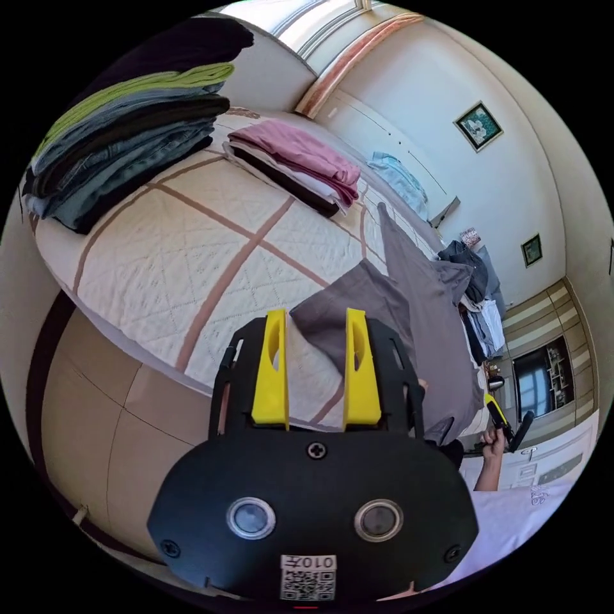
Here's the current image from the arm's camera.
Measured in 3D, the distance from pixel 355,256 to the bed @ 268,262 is 19.4 centimeters.
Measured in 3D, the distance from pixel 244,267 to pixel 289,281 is 5.9 centimeters.
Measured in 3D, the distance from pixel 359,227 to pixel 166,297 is 44.1 centimeters.
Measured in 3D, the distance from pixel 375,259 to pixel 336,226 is 11.7 centimeters.
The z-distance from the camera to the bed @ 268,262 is 22.2 centimeters.
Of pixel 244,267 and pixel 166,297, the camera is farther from pixel 244,267.
